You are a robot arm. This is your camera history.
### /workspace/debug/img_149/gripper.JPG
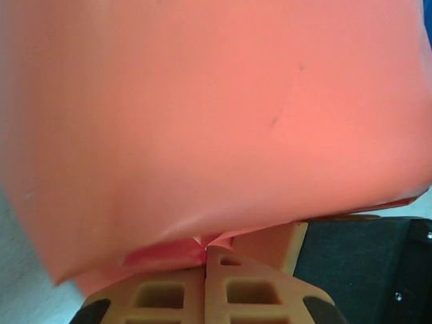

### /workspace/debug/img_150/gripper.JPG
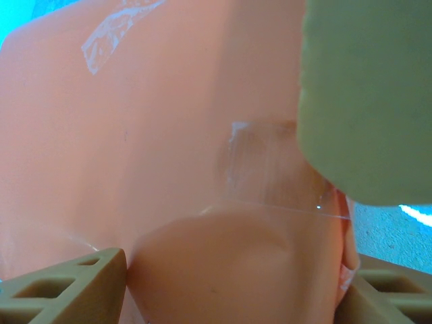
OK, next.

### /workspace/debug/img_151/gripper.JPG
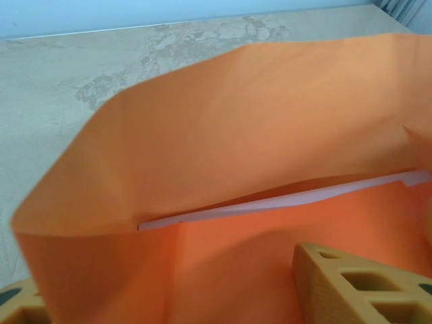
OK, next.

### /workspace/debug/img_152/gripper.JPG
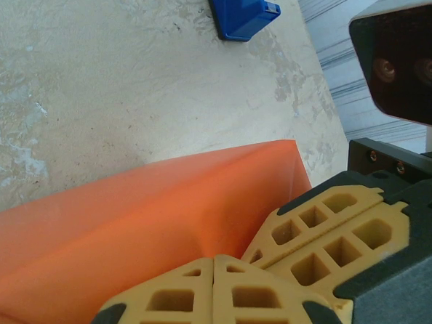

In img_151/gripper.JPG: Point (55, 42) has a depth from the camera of thirty-nine centimetres.
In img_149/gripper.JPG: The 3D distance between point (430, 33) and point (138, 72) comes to thirty-three centimetres.
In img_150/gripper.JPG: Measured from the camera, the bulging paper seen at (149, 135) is ten centimetres away.
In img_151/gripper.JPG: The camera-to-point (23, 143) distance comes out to twenty-nine centimetres.
